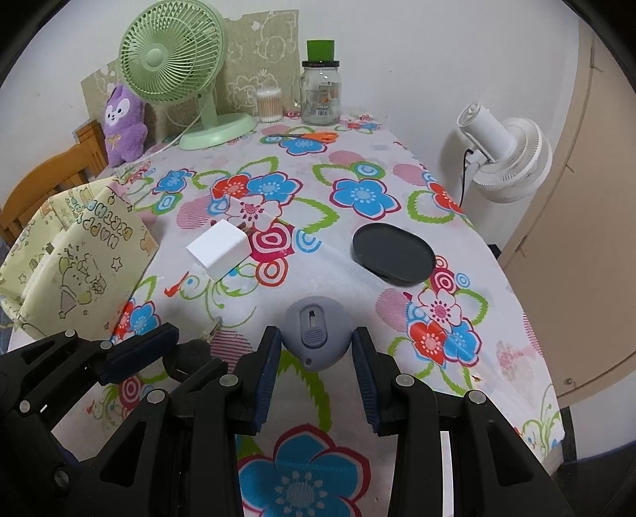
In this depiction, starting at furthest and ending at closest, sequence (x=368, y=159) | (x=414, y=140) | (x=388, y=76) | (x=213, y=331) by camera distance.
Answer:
(x=414, y=140) → (x=388, y=76) → (x=368, y=159) → (x=213, y=331)

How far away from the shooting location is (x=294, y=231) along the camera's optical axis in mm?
232

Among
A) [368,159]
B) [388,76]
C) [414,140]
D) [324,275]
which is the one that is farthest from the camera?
[414,140]

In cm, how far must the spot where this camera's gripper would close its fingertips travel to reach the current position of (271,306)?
6.6

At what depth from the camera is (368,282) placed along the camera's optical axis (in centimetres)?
19.5

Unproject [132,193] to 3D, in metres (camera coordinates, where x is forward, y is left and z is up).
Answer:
(0.311, 0.307, 0.133)

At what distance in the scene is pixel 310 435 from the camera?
0.13 meters

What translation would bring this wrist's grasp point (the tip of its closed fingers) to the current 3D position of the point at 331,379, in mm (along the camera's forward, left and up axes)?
(20, -9, -34)

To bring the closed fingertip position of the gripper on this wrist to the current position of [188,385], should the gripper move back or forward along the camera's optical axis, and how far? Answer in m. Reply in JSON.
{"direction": "back", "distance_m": 0.037}

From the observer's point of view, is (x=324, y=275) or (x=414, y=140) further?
(x=414, y=140)

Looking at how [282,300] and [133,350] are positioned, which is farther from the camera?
[282,300]

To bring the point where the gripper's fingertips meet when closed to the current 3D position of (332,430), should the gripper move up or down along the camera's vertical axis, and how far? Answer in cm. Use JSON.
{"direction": "down", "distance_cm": 6.1}

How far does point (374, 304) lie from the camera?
183 millimetres

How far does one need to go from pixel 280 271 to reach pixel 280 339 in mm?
90

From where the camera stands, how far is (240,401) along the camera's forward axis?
0.232ft

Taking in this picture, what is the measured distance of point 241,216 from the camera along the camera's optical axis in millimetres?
250

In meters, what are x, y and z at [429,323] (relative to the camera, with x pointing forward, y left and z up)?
(0.171, -0.087, -0.039)

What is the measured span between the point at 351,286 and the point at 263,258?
80 mm

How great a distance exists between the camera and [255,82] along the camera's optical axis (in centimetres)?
43.6

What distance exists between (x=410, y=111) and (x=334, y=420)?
2.336 feet

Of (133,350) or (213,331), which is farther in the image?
(213,331)

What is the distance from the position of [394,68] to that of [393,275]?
0.59m

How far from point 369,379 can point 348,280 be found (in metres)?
0.12

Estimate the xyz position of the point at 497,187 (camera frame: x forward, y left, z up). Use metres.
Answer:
(0.460, -0.454, 0.212)

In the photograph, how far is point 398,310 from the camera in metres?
0.18

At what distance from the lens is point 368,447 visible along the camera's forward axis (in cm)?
12.0

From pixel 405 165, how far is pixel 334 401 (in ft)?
1.07
